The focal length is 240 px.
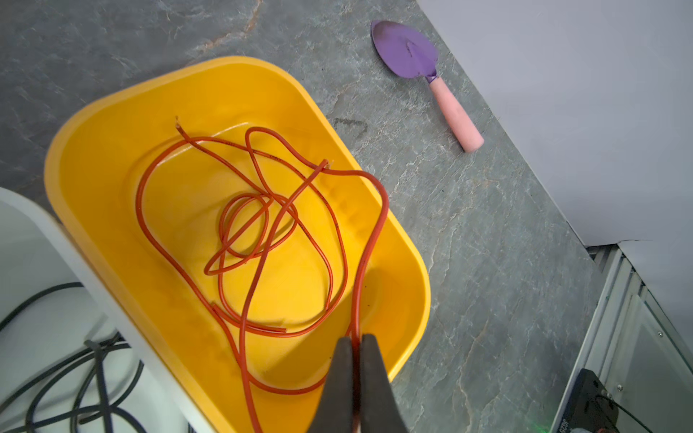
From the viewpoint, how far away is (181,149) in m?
0.205

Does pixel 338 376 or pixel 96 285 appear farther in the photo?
pixel 96 285

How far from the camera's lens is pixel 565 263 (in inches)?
14.29

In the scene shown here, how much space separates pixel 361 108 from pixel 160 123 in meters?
0.199

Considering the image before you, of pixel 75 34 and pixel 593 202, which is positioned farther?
pixel 593 202

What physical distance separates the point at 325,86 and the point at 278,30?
0.255 ft

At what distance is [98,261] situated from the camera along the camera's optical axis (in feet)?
0.420

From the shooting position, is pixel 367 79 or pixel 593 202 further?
pixel 593 202

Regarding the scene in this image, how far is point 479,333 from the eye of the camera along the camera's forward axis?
0.927 feet

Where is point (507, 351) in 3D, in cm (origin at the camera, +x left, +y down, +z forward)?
(-18.7, 15.5, 29.1)

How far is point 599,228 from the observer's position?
41.0 cm

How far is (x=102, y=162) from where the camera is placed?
153 mm

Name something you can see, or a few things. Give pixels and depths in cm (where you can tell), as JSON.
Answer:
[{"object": "yellow bin", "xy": [419, 285], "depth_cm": 19.8}, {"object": "red cable", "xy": [374, 232]}]

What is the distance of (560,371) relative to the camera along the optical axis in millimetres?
315

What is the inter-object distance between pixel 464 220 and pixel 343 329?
0.197m

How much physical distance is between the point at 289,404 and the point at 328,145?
0.620 ft

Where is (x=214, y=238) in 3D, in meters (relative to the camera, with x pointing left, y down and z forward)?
(0.114, 0.020, 0.204)

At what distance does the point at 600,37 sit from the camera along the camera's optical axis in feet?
0.968
